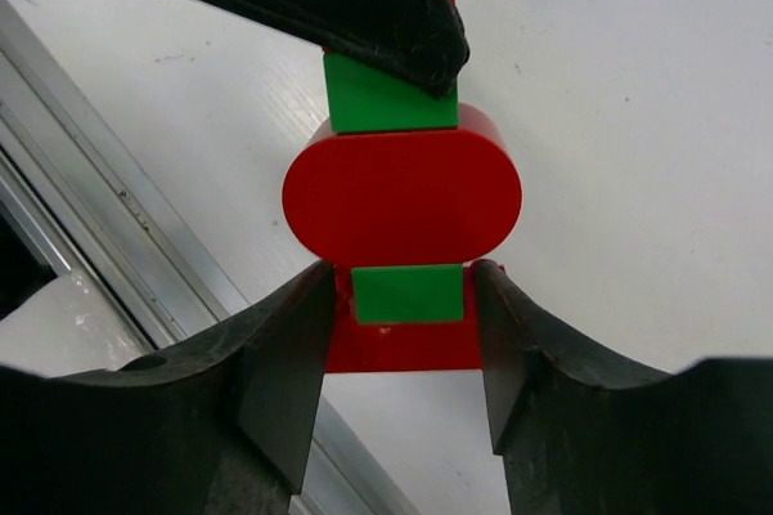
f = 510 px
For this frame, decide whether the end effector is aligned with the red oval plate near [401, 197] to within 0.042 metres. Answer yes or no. yes
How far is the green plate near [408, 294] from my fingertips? 0.007 metres
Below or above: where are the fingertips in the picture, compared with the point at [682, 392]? above
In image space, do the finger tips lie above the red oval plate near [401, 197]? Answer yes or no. no
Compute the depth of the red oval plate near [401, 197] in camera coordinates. 0.136 metres
